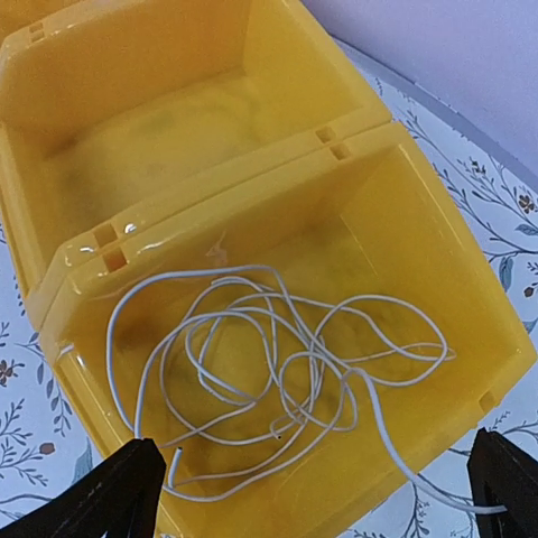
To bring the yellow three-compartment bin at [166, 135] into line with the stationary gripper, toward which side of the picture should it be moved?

right

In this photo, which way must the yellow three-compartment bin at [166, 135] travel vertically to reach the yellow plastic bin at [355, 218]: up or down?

down

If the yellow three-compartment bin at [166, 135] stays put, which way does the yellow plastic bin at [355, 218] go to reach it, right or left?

left

